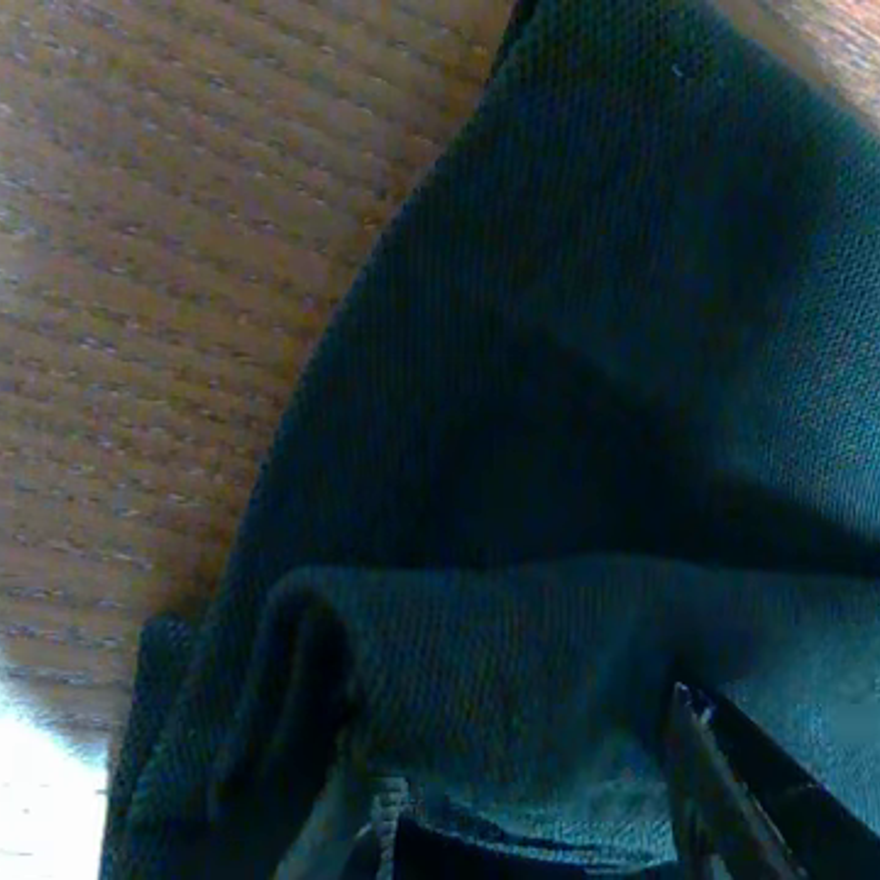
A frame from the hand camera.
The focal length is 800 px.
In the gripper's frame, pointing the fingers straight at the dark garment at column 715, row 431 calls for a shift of 25 mm right and 28 mm up.
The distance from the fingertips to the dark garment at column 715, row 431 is 44 mm.
